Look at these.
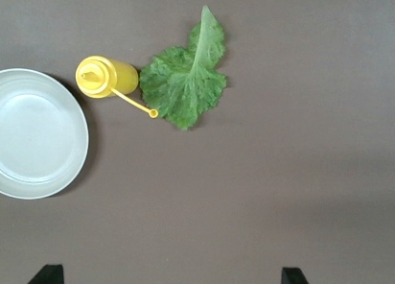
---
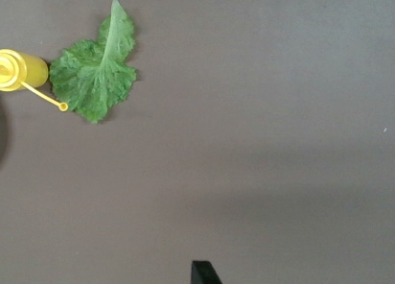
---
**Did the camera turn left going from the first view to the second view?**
No

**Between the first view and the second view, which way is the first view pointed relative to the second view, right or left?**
Left

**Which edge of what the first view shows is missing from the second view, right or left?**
Left

